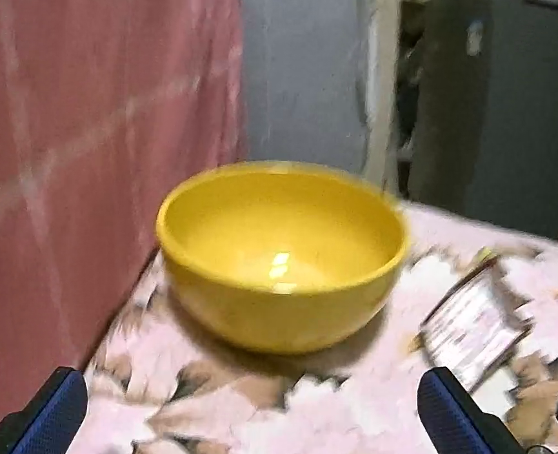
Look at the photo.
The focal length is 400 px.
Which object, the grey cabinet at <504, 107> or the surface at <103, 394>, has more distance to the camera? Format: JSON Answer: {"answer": "grey cabinet at <504, 107>"}
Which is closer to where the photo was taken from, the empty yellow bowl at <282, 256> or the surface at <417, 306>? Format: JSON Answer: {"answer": "surface at <417, 306>"}
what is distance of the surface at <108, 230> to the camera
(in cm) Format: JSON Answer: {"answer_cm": 19.7}
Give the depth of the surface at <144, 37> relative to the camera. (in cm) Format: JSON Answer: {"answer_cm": 20.8}
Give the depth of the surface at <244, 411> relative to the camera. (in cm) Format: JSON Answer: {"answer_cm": 16.6}
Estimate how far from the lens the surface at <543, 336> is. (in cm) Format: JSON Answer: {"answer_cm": 20.2}
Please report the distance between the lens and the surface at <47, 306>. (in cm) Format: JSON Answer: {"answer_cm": 14.3}
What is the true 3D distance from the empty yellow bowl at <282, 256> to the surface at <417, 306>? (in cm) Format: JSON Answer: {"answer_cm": 9.8}
